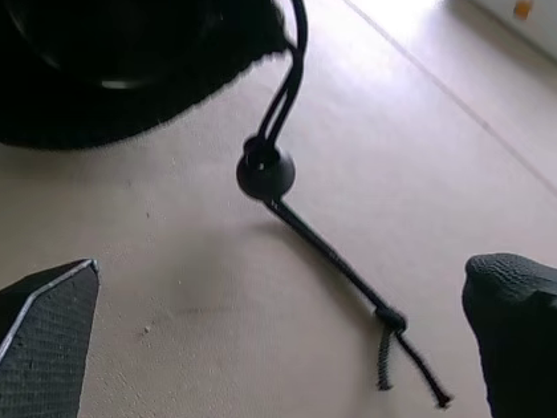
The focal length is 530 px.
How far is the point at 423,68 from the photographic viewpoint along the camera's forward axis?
29.2cm

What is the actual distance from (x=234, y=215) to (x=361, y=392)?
0.07 m

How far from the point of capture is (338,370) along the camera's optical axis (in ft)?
0.53

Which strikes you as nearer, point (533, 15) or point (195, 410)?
point (195, 410)

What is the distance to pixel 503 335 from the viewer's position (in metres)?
0.08

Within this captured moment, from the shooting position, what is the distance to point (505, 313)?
3.26 inches

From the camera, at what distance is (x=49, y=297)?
74mm

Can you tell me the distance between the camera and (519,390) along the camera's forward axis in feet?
0.26

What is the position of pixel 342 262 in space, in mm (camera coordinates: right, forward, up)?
(22, 181, -18)

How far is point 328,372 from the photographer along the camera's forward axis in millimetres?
160

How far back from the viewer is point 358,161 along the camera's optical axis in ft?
0.74

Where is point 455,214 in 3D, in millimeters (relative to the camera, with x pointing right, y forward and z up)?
(74, 226, -3)

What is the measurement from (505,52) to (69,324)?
12.79 inches

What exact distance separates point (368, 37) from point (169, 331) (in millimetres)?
209

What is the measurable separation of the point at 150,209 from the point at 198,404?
0.212 ft

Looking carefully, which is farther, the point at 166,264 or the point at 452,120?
the point at 452,120

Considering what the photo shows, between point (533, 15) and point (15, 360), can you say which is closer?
point (15, 360)

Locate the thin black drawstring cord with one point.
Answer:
[345,268]
